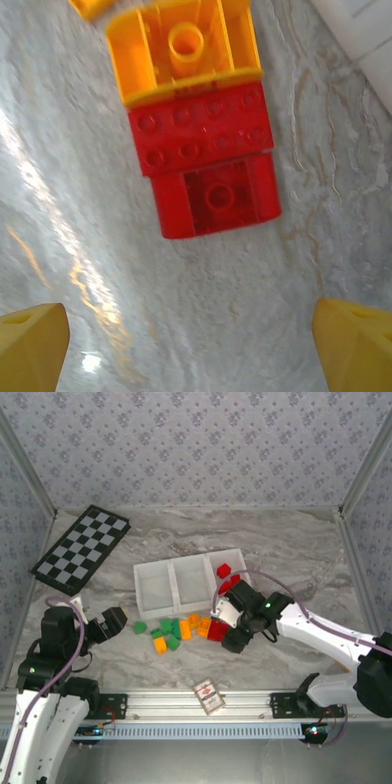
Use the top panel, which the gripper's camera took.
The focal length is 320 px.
jaw alignment to the upturned orange brick at [183, 49] ... Left 0.2 centimetres / up 7.1 centimetres.
end effector approach offset of the upturned orange brick at [183, 49] ... 7.1 centimetres.
